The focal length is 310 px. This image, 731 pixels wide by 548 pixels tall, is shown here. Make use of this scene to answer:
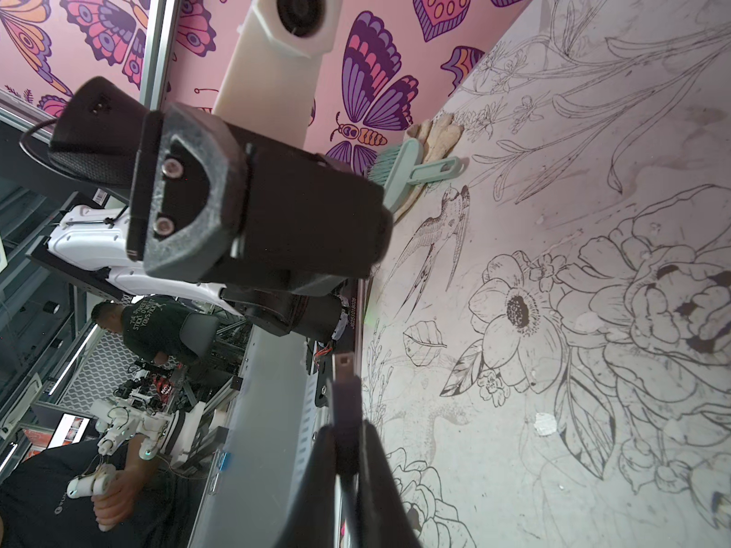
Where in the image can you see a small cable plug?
[346, 389]

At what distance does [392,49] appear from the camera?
46.0 cm

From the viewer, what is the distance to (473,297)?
254mm

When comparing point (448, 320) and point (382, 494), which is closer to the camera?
point (382, 494)

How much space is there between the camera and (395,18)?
1.423 ft

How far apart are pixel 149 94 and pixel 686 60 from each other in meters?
0.644

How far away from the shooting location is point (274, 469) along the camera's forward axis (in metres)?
0.424

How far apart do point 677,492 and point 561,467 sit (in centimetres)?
4.2

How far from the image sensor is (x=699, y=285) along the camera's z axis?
149mm

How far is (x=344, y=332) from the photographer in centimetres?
39.3

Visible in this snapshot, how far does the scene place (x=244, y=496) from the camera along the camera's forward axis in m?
0.472

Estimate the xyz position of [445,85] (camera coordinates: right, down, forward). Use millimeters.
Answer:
(126, -283, 498)

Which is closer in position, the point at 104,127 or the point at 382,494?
the point at 382,494

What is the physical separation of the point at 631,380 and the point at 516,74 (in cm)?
29.2

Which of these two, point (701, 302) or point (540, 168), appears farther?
point (540, 168)

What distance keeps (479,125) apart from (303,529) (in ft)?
1.215

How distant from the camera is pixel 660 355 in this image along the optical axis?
150 millimetres

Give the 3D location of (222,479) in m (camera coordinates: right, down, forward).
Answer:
(-0.278, 0.370, 0.584)
